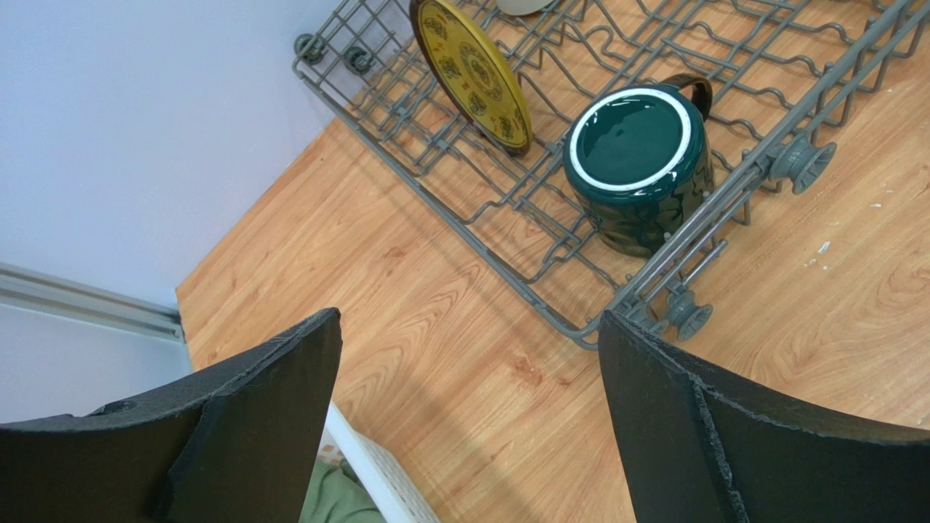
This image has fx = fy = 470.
- To be placed on the yellow patterned plate at (466, 62), does the teal mug have to go down or up in the frame?
a) up
b) down
- a
- Would a person carrying the yellow patterned plate at (466, 62) over to the teal mug have to move it toward the right or the left side of the photo?
a) right
b) left
- a
- In which horizontal direction in the image should the gripper be moved to line up with the white basket at (398, 500)?
a) right
b) left
- b
- What depth direction, closer to the camera or farther from it, takes the yellow patterned plate at (466, 62) to the white basket at (398, 500)?
a) closer
b) farther
- a
- From the white basket at (398, 500), which vertical direction in the image leads to the yellow patterned plate at (466, 62)? Select up or down.
a) down
b) up
- b
